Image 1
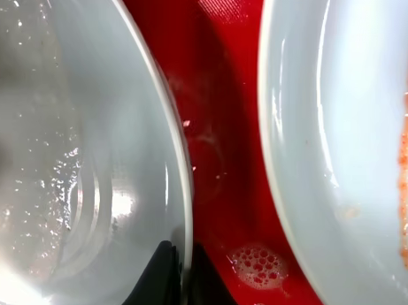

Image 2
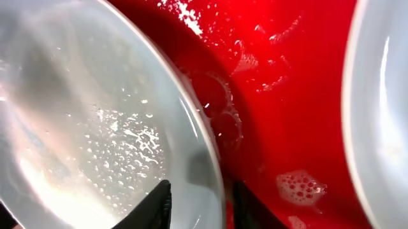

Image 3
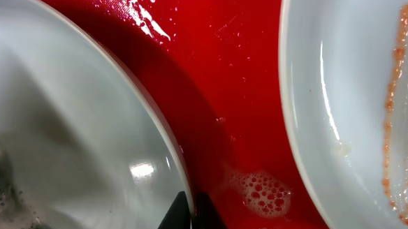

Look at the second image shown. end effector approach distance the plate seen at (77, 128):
3 cm
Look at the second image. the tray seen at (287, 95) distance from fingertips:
6 cm
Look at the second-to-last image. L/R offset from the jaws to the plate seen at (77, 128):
left 7 cm
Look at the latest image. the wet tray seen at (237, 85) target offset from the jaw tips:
right 2 cm, up 5 cm and forward 1 cm
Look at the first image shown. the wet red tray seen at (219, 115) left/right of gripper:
right
